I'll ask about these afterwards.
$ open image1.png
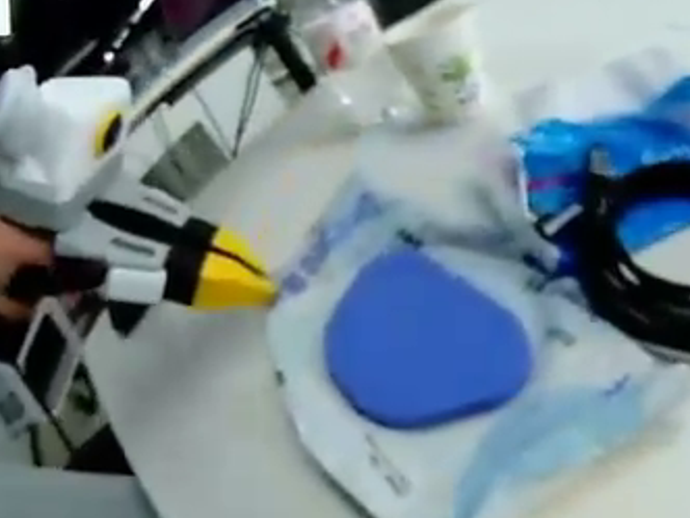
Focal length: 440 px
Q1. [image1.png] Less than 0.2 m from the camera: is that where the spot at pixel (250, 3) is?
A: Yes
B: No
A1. B

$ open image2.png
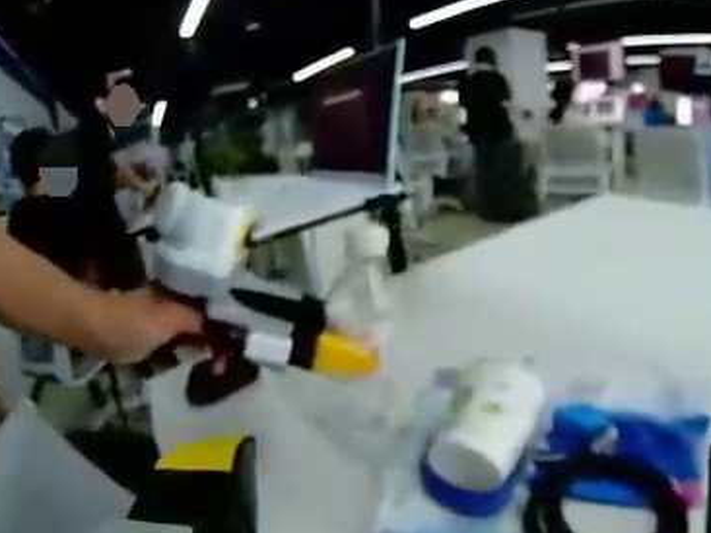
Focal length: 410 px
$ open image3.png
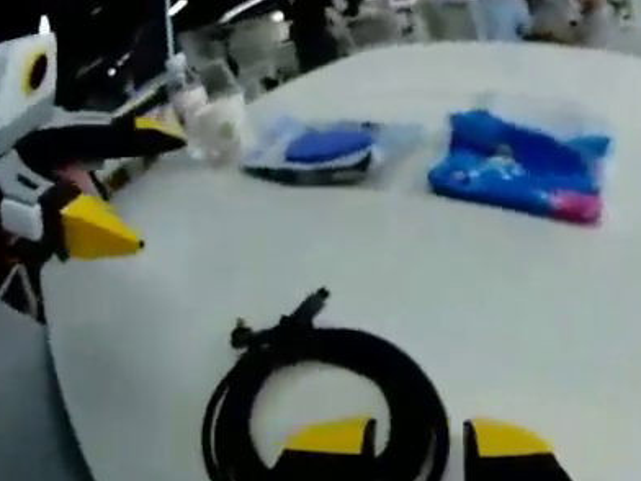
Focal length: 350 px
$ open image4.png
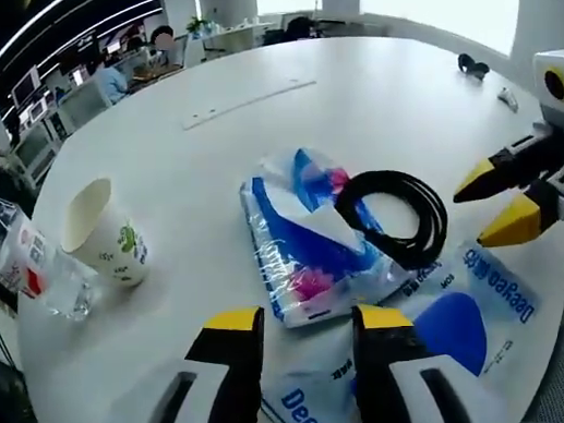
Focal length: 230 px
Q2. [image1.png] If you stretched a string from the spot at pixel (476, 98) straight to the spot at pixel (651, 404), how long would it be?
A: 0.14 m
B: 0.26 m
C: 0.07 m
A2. B

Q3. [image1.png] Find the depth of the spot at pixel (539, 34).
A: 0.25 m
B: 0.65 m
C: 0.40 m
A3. C

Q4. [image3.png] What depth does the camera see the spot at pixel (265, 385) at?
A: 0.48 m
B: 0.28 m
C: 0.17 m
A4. C

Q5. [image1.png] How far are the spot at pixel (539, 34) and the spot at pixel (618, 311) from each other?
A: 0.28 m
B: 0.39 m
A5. B

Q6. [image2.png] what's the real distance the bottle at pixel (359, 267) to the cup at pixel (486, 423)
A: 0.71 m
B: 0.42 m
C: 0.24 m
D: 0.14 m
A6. D

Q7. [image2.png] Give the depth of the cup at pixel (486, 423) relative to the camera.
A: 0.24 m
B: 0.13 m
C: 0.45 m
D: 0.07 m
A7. A

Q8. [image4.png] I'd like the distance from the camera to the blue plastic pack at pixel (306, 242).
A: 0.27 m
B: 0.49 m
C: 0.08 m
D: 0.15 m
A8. D

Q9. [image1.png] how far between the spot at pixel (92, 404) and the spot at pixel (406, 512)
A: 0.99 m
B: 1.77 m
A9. B

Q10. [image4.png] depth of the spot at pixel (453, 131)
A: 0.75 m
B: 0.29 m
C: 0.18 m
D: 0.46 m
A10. B

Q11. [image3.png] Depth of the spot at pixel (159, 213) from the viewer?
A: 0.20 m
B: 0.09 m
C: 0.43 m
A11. C

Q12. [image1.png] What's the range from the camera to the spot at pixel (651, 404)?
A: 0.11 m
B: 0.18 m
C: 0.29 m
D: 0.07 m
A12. A

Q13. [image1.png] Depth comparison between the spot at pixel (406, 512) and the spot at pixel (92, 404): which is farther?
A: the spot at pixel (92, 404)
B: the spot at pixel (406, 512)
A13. A

